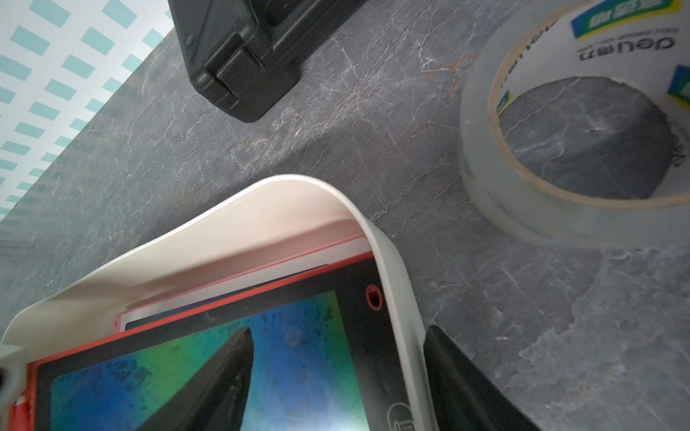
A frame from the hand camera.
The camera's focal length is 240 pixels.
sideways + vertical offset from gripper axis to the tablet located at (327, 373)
To line the gripper up with the tablet located at (327, 373) in its own frame, it should move 1 centimeter left and 3 centimeters down.
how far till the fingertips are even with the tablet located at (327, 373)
1 centimeter more.
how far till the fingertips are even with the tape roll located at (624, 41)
7 centimeters more.
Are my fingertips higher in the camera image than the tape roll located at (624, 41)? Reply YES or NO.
NO.
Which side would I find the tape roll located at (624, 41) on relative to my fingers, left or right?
Pretty sure it's right.
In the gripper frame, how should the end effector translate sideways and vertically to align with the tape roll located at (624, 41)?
Move the gripper 13 centimeters right and 10 centimeters up.
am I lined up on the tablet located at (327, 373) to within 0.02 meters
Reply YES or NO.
NO
